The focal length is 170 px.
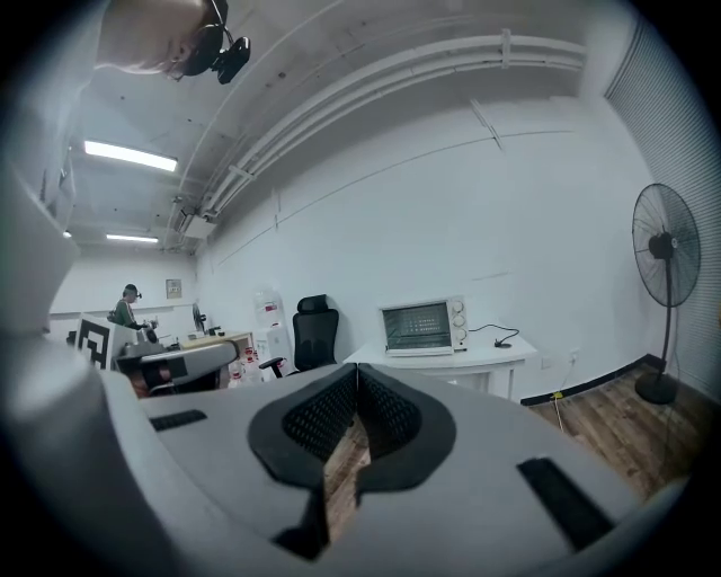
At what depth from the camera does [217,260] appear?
306.4cm

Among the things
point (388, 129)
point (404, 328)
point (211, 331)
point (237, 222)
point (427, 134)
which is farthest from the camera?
point (237, 222)

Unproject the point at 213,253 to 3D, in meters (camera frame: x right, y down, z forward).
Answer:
(-3.360, -0.670, 3.232)

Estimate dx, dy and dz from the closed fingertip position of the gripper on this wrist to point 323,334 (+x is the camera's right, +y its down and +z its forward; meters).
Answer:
(-0.302, 0.430, 1.398)

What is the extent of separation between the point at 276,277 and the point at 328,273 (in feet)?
2.758

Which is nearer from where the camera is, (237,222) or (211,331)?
(211,331)

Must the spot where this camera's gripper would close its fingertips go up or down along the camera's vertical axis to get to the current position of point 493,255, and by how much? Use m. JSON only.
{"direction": "up", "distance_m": 0.241}

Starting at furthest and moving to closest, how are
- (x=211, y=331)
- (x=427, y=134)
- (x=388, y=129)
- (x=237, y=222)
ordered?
(x=237, y=222)
(x=211, y=331)
(x=388, y=129)
(x=427, y=134)

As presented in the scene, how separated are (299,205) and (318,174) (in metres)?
0.431

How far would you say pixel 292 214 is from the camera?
191.5 centimetres

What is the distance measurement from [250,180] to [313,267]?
1.543 meters

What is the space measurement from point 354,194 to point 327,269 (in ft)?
2.565

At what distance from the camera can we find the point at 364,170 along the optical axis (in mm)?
1468

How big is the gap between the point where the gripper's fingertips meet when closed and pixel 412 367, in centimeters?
70.6

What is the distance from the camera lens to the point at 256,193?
2.356 meters

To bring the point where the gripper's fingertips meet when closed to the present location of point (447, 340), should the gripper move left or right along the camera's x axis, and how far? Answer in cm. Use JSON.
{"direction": "right", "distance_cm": 47.6}

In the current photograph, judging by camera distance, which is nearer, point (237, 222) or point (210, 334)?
point (210, 334)

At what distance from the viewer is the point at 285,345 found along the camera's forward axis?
1873 mm

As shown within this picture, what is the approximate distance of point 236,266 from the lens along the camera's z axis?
2609mm

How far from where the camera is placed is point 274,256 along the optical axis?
6.775 feet

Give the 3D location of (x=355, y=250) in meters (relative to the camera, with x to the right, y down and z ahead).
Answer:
(-0.018, -0.281, 1.515)

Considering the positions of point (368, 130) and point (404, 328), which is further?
point (368, 130)

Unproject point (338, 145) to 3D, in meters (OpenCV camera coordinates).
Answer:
(-0.214, -1.540, 1.615)

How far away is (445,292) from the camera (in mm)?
1172

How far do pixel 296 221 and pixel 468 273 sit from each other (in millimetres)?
1820

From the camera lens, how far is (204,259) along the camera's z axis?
359.2 centimetres

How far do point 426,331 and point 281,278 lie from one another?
1748mm
